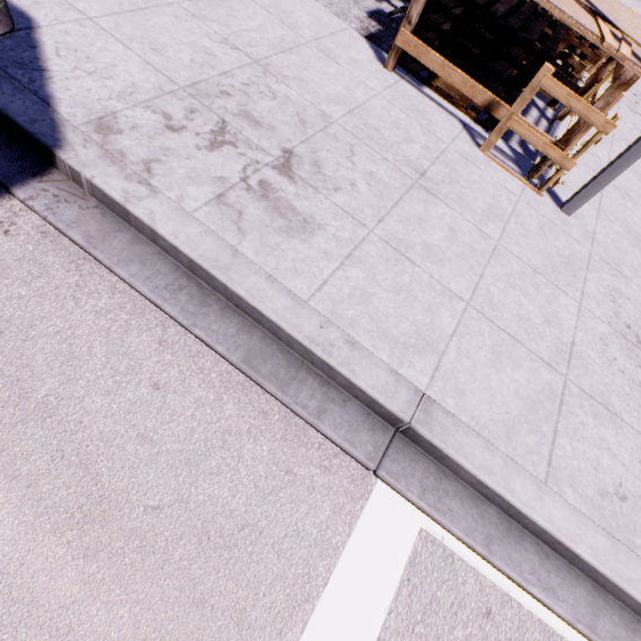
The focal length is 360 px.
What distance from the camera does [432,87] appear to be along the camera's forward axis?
5.96 metres

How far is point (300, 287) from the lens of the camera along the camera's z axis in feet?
10.4

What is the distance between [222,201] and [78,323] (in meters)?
1.57

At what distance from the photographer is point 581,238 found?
17.1 ft

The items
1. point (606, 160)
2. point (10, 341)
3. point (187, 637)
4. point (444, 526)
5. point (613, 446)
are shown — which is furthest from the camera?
point (606, 160)

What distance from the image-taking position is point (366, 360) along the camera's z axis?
2.97 meters

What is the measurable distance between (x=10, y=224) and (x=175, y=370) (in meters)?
1.73

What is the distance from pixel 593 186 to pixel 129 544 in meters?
6.51

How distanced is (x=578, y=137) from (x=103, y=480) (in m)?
7.29

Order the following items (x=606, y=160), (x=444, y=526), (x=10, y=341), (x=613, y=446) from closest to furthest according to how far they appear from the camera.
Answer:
(x=10, y=341) < (x=444, y=526) < (x=613, y=446) < (x=606, y=160)

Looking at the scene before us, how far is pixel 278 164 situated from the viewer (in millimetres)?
3867

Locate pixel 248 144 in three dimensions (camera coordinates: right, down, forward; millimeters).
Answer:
(-748, -1820, 3869)

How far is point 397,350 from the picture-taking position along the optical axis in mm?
3157

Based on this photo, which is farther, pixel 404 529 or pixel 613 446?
pixel 613 446

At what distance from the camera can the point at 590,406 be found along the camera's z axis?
3.59 meters

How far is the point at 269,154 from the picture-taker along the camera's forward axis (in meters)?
3.90

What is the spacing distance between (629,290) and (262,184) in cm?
505

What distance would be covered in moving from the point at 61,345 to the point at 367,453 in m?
2.36

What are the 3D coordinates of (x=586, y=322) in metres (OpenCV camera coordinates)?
(3.15, 0.03, 4.27)

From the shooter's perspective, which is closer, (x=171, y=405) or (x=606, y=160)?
(x=171, y=405)

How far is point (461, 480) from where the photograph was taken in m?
2.94

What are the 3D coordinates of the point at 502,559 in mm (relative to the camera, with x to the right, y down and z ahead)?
(1404, 1845, 2726)

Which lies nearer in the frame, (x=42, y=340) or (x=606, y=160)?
(x=42, y=340)
